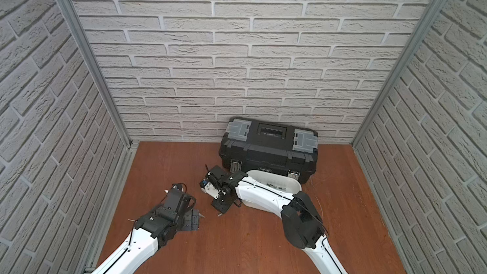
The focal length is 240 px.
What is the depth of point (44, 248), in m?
0.714
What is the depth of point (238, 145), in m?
0.994
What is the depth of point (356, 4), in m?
0.781
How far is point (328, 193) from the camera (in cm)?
104.2
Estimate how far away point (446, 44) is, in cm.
74.3
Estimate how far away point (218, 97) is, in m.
1.066
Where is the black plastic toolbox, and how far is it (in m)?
(247, 144), 0.978 m
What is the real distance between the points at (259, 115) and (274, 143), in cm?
21.6
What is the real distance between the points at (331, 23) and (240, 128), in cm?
49.4
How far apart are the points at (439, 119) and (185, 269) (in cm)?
97.6
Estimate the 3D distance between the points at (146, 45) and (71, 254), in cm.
80.6
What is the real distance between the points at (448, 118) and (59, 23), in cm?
125.7
